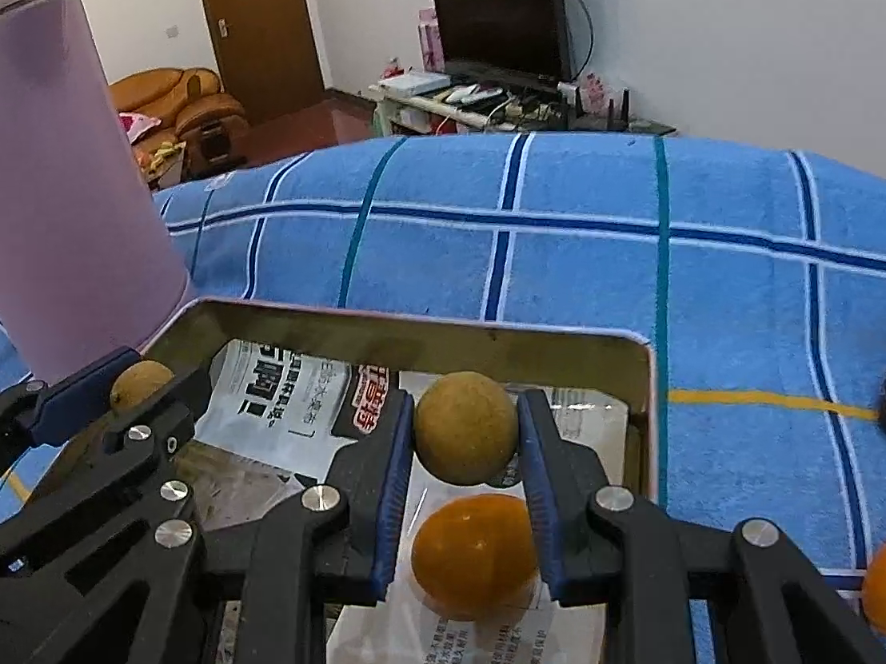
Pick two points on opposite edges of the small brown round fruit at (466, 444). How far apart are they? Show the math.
True span ≈ 2.8 cm
Endpoints: (466, 371), (466, 485)
Span in the image = 485 − 371 = 114 px
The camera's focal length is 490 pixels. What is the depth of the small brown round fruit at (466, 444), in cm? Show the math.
Distance from the camera = focal length × true span / span in the image = 490 × 2.8 / 114 = 12.0 cm
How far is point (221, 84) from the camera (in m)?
3.38
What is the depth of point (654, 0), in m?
1.21
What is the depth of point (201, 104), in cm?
286.1
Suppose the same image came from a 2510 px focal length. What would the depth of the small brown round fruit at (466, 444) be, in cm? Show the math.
Distance from the camera = focal length × true span / span in the image = 2510 × 2.8 / 114 = 61.6 cm
